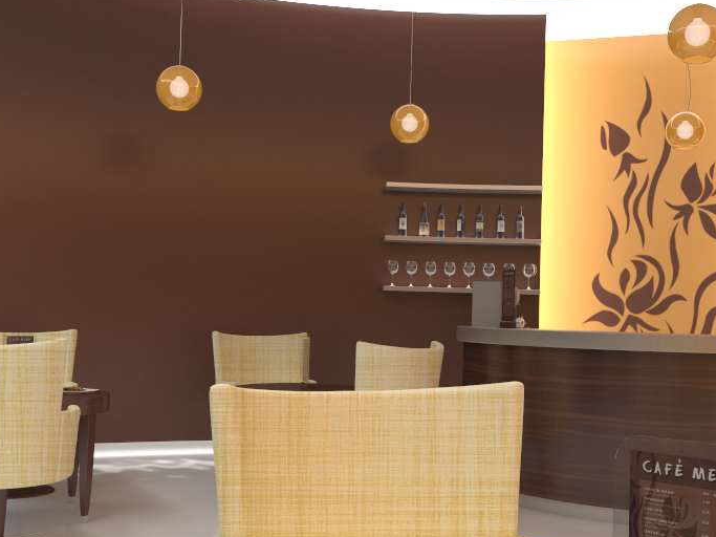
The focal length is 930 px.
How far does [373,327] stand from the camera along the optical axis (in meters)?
7.96

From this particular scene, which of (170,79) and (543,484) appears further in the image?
(170,79)

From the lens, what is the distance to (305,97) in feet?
26.2

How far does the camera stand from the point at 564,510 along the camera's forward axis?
17.8ft

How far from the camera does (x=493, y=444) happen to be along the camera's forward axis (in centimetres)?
208

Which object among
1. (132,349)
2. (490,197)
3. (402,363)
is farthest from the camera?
(490,197)

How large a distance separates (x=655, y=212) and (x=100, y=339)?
16.2ft

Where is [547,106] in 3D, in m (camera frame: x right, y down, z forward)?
(1.79, -1.53, 8.75)

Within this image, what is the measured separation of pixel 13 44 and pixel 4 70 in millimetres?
214

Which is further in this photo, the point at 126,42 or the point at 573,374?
the point at 126,42

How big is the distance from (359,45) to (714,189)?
339 centimetres

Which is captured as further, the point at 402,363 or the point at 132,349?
the point at 132,349

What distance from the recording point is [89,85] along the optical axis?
24.5ft

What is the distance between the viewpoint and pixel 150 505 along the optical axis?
5557 millimetres

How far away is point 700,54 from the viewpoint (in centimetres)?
460

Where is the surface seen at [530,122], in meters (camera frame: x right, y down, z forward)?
(1.49, -1.26, 7.98)

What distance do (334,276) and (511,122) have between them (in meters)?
2.02

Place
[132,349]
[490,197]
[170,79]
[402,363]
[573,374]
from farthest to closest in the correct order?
[490,197]
[132,349]
[170,79]
[573,374]
[402,363]

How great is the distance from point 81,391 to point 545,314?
187 inches

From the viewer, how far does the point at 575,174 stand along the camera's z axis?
28.3ft

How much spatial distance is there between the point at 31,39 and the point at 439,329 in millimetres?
3977

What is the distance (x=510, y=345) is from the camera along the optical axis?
580 cm

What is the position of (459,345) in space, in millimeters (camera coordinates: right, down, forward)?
(877, 664, 7955)
